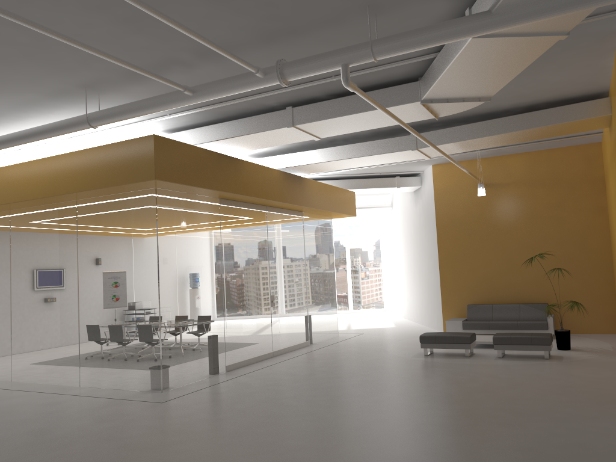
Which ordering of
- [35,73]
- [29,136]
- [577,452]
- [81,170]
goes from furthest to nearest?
[81,170]
[29,136]
[35,73]
[577,452]

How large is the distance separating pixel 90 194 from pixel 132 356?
9.19 feet

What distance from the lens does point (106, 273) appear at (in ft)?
29.9

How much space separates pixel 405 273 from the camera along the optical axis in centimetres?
1813

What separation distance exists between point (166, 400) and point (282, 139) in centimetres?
463

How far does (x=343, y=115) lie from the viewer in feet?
26.4

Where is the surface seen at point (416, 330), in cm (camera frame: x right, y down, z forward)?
(304, 279, 1495)

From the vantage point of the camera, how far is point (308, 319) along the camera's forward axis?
1309 centimetres

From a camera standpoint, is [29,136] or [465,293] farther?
[465,293]

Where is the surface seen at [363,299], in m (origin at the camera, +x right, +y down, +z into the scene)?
(2.31, 2.83, 22.14)

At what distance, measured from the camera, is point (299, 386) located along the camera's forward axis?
840cm

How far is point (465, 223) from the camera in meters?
14.0

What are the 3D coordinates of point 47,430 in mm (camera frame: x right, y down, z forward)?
(-3222, 2470, 6606)

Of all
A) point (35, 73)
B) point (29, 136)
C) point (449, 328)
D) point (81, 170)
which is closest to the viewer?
point (35, 73)

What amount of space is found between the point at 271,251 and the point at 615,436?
25.3 ft

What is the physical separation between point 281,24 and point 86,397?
635cm

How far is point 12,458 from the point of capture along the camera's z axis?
18.3 feet

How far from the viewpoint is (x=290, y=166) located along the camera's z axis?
11.4 meters

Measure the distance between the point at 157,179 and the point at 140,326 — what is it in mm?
2479

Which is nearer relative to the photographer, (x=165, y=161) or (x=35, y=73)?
(x=35, y=73)

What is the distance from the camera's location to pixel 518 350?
32.2ft

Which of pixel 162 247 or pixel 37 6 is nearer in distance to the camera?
pixel 37 6

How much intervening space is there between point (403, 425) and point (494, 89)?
4486 mm
